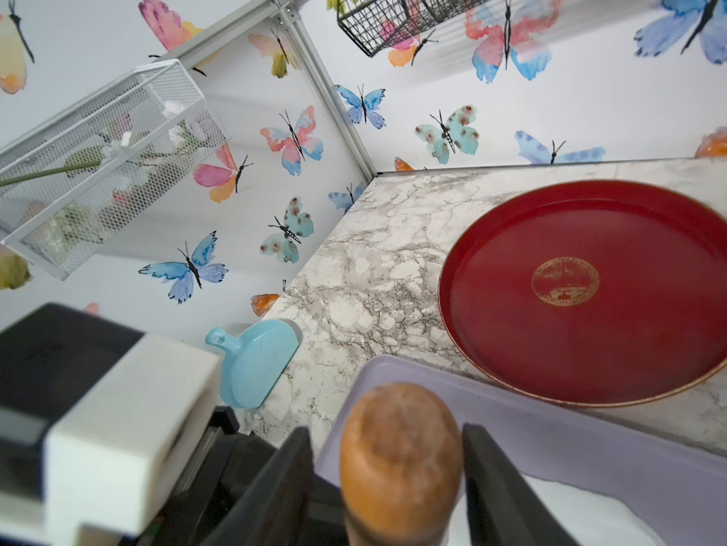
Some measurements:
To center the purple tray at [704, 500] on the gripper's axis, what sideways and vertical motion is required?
right by 232 millimetres / down by 147 millimetres

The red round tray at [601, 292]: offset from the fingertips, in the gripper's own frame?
right by 245 millimetres / down by 83 millimetres / forward by 237 millimetres

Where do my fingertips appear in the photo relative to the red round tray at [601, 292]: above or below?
below

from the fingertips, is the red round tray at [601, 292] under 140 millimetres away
nope

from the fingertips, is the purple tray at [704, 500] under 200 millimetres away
nope

